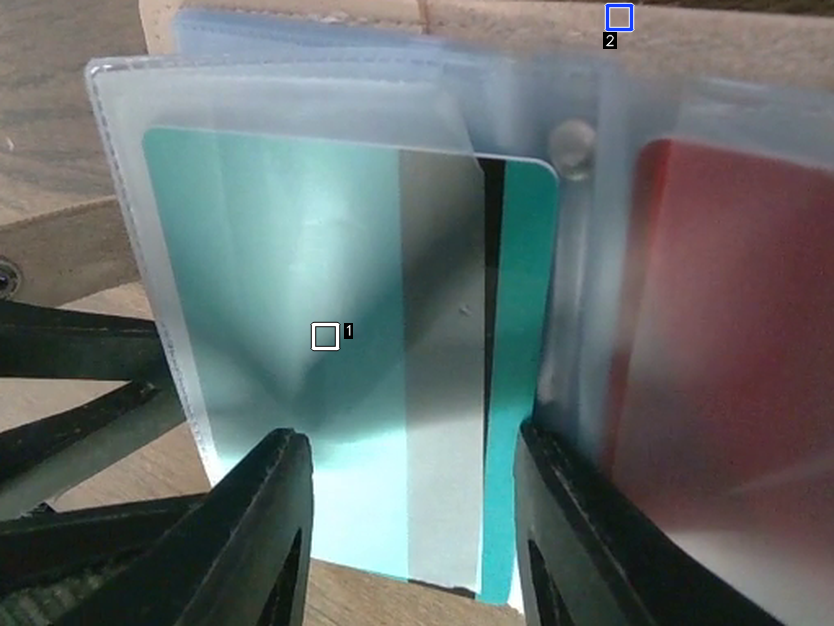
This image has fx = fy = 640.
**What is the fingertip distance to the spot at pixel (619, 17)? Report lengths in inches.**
3 inches.

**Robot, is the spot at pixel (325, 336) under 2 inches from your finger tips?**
Yes.

